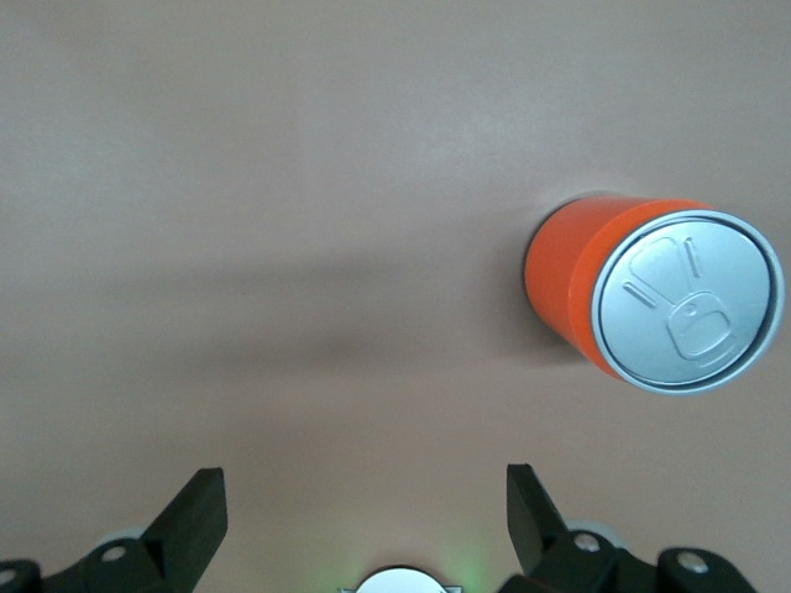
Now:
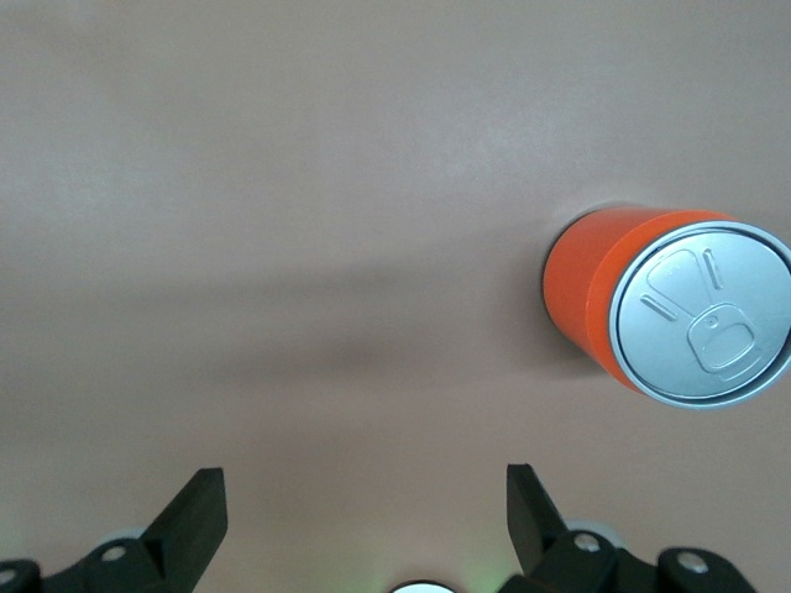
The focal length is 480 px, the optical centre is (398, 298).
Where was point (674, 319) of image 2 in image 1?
[654, 306]
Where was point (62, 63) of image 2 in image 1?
[25, 28]
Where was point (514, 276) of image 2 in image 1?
[496, 263]
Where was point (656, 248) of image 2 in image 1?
[638, 237]
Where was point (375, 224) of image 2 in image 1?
[357, 207]
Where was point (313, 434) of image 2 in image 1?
[291, 420]
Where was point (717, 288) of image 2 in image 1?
[696, 276]
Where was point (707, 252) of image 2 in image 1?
[688, 241]
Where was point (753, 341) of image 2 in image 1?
[729, 329]
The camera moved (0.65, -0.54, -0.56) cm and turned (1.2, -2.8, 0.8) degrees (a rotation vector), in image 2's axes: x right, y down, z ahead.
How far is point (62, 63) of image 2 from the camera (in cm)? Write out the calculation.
In image 1: (25, 28)
Lens distortion: small
Corrected for the turn = (25, 28) rotated by (-1.2, 2.8, -0.8) degrees = (62, 55)
Disparity in y = 55 - 63 = -8 px, too small to triangulate
Estimated depth ≈ 59.0 cm
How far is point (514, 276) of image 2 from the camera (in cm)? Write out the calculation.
In image 1: (496, 263)
Lens distortion: small
Corrected for the turn = (496, 263) rotated by (-1.2, 2.8, -0.8) degrees = (520, 271)
Disparity in x = 520 - 514 = 6 px, too small to triangulate
Estimated depth ≈ 61.3 cm
